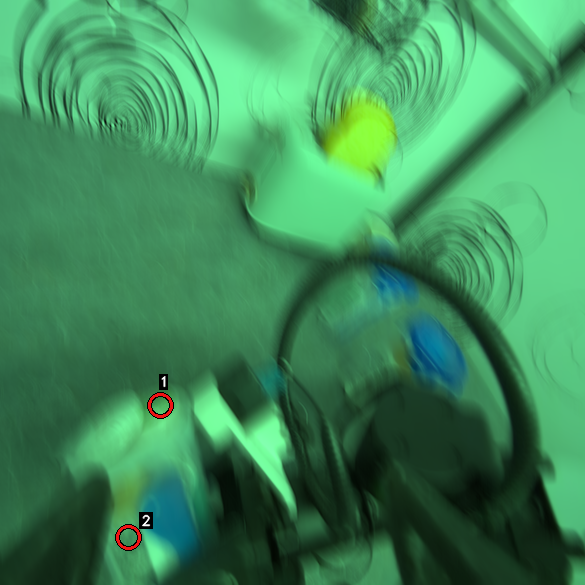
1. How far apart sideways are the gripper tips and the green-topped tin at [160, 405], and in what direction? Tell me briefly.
Close to 5.4 cm to the left.
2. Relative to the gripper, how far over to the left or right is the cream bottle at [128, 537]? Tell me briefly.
Close to 6.7 cm to the left.
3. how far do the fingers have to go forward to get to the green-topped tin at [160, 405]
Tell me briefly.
About 9.5 cm along the axis.
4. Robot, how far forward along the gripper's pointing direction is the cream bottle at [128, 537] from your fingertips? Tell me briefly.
4.7 cm or so.
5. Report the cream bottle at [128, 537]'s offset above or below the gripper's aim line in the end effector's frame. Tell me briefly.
Roughly 11.2 cm down.
